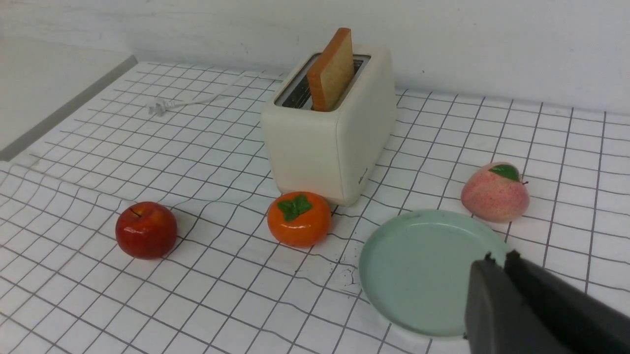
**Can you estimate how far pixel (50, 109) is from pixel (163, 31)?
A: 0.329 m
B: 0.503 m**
A

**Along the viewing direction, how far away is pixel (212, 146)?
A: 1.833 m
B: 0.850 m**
B

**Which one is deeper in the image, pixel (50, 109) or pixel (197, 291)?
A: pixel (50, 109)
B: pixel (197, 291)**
A

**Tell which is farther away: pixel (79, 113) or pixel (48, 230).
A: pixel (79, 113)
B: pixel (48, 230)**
A

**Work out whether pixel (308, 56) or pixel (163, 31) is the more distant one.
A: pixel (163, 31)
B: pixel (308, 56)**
A

